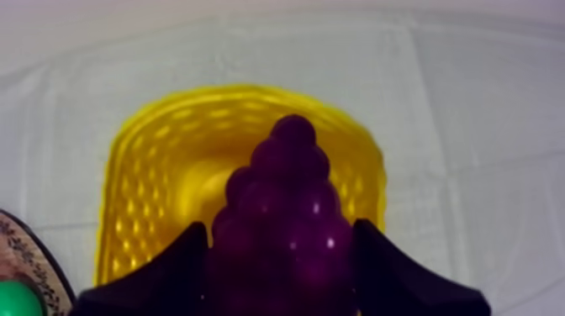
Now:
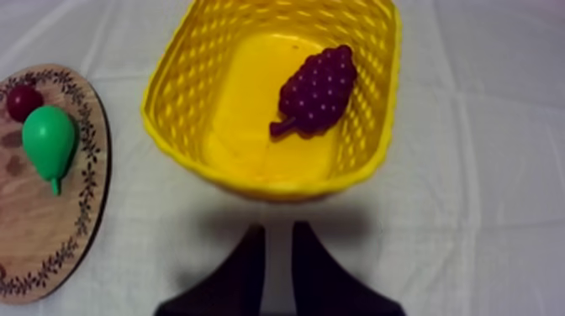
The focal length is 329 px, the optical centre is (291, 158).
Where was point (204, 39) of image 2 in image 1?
[135, 214]
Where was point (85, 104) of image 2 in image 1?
[37, 265]
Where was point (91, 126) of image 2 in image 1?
[52, 291]
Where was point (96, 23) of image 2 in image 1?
[18, 147]
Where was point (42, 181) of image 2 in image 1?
out of view
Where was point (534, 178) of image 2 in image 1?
[527, 254]
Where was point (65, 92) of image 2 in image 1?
[12, 246]
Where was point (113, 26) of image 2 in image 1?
[35, 151]
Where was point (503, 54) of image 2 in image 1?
[500, 103]
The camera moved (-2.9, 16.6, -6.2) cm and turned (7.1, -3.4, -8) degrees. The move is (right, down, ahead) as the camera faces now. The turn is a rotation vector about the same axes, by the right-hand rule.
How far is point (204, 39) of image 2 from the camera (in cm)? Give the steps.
Match in image 1: (135, 214)
Lens distortion: too large to triangulate
Depth by eye ≈ 28.6 cm
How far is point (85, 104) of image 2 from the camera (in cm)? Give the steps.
Match in image 1: (37, 265)
Lens distortion: too large to triangulate
Depth by eye ≈ 31.3 cm
